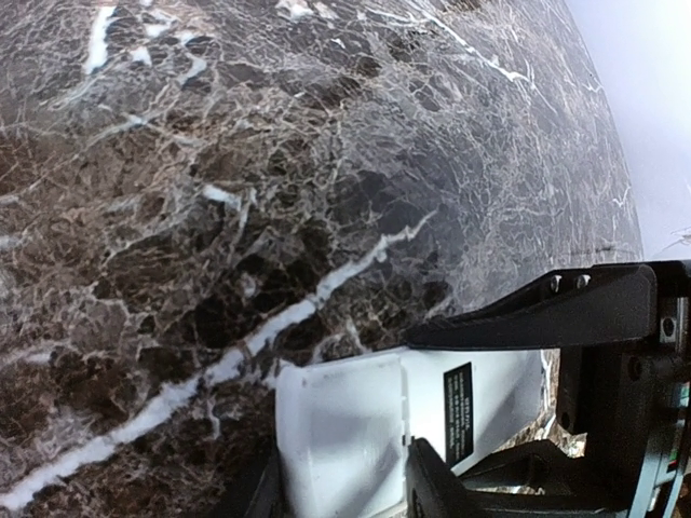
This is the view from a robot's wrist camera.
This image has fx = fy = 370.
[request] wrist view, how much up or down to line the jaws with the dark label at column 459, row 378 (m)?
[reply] up by 0.003
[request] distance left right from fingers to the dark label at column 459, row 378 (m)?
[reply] right by 0.039
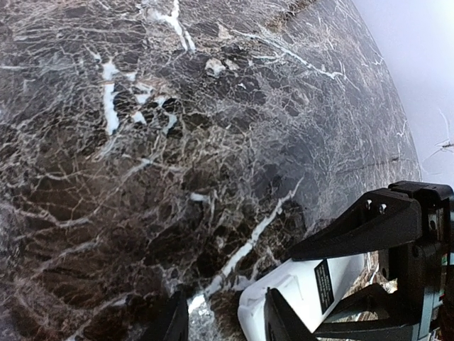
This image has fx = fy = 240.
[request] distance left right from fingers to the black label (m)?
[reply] right by 0.060
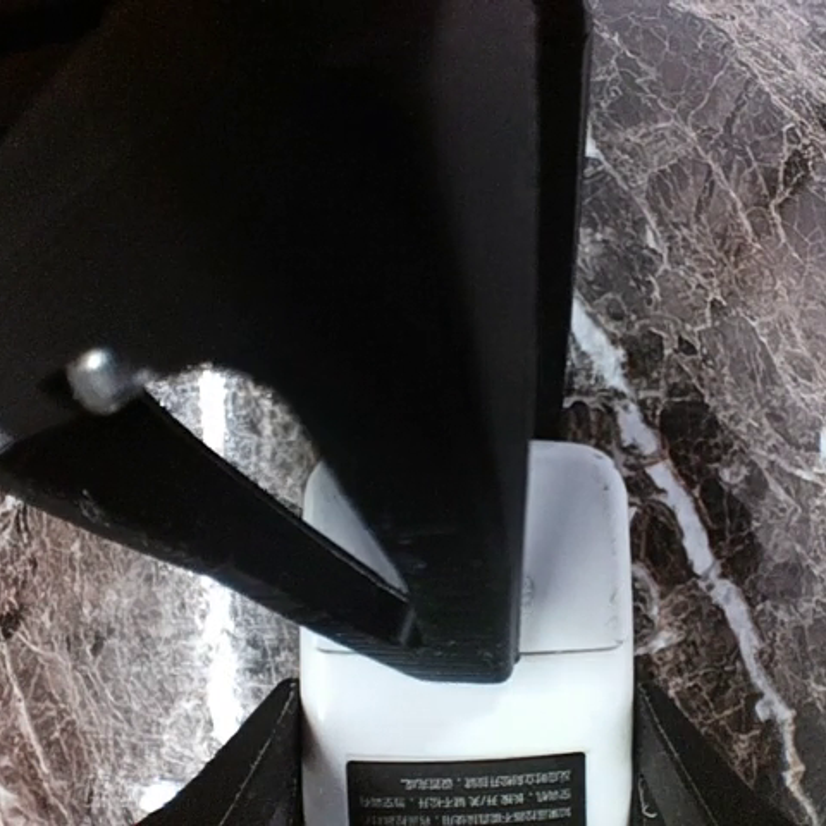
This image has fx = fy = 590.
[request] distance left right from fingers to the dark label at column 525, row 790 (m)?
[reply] right by 0.008
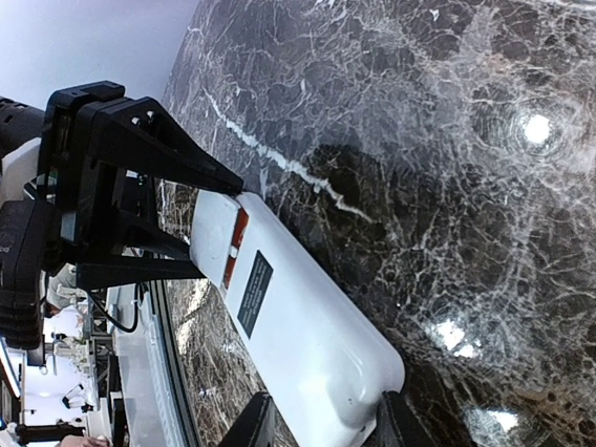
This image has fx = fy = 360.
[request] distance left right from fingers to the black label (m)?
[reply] left by 0.027
